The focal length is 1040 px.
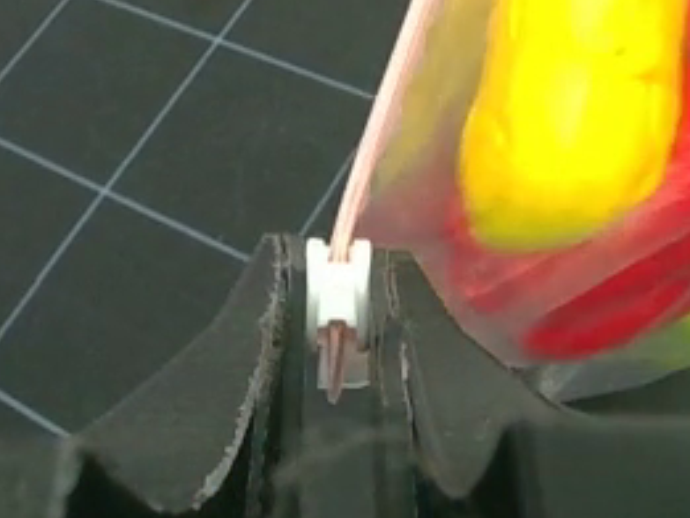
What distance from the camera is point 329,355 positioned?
13.9 centimetres

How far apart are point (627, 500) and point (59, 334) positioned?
1.583ft

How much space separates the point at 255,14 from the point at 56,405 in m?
0.230

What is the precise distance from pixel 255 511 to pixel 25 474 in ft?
0.091

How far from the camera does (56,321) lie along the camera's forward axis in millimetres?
497

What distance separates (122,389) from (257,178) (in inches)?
4.67

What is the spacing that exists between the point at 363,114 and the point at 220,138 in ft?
0.243

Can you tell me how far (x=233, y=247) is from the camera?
0.496 m

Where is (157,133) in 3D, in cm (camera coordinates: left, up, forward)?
(9.7, 6.6, 53.7)

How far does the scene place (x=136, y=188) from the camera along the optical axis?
1.719 ft

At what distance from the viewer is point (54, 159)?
543mm

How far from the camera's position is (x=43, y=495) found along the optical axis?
0.034 metres

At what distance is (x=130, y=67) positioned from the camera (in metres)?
0.562

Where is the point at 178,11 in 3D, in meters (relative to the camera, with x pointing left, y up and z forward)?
(0.094, 0.139, 0.573)

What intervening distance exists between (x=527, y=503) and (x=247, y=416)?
51mm

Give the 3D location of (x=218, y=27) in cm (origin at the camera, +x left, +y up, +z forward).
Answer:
(7.0, 12.7, 56.2)

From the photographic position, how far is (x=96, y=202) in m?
0.525

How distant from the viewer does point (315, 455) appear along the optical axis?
44.0cm
